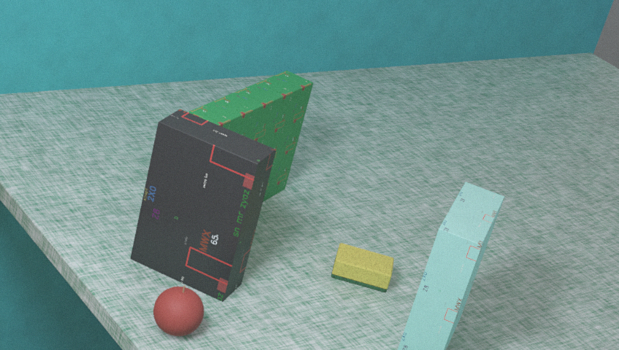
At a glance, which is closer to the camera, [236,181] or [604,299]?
[236,181]

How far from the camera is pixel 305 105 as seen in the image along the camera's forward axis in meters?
1.968

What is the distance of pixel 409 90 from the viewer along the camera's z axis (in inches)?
102.10

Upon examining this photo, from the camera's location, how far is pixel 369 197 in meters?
2.099

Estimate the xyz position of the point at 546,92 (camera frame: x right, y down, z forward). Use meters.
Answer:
(0.556, -0.193, 2.787)

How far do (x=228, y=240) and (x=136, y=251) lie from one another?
156 millimetres

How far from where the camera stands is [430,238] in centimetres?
202.3

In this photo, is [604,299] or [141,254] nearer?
[141,254]

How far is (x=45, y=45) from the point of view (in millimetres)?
2109

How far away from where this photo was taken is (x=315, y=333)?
1691mm

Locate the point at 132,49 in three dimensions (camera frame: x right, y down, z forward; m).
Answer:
(-0.333, -0.235, 2.229)

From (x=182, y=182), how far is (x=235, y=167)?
0.295 ft

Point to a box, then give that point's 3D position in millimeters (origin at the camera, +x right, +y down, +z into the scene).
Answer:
(201, 203), at (-150, 40, 1658)

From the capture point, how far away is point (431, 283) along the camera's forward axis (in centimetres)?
162.0

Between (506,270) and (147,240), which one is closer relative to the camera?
(147,240)

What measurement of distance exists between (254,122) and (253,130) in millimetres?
16

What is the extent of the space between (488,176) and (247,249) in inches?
29.13

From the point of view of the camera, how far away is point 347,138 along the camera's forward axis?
229.4 cm
